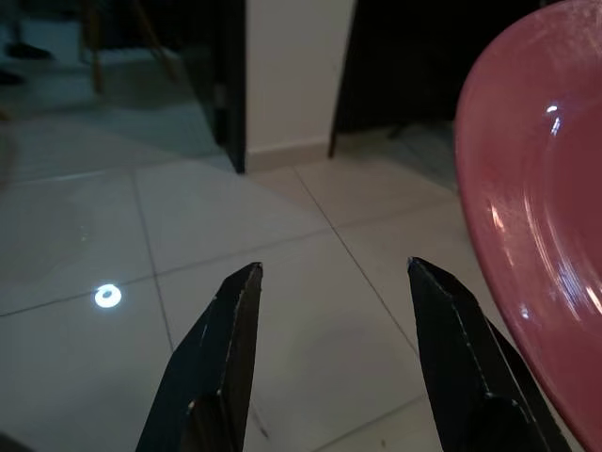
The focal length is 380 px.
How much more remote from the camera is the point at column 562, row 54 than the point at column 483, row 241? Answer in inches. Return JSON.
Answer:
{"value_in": 1.4}
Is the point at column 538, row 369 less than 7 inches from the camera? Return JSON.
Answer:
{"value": true}
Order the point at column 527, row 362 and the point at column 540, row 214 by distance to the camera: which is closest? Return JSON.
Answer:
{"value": "point at column 527, row 362"}
